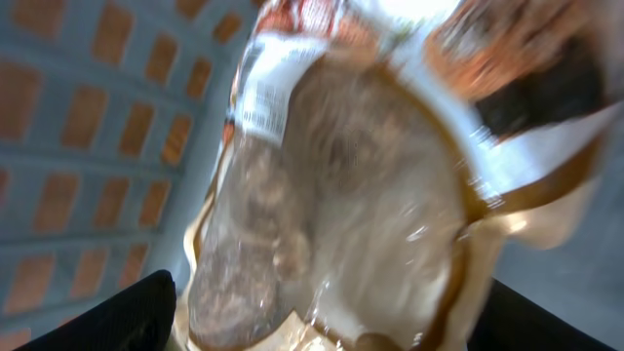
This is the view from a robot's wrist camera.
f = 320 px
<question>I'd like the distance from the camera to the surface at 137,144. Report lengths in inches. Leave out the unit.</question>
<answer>5.7</answer>
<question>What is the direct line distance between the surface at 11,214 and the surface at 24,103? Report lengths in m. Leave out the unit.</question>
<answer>0.041</answer>
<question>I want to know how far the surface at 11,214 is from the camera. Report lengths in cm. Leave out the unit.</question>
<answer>11.4</answer>
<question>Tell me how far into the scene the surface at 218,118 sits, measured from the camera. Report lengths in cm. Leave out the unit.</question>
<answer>17.6</answer>
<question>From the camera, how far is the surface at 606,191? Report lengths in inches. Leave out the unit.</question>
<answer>4.8</answer>
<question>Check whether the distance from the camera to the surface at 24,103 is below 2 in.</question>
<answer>No.</answer>
